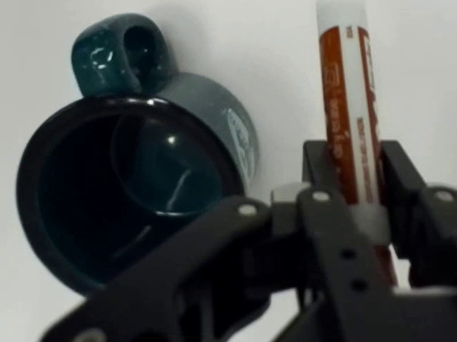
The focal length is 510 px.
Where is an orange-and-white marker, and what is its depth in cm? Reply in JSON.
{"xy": [348, 77], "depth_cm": 16.9}
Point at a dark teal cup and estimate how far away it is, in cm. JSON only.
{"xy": [145, 150], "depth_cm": 30.0}
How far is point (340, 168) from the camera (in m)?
0.157
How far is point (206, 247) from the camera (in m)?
0.106
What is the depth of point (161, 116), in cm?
21.5
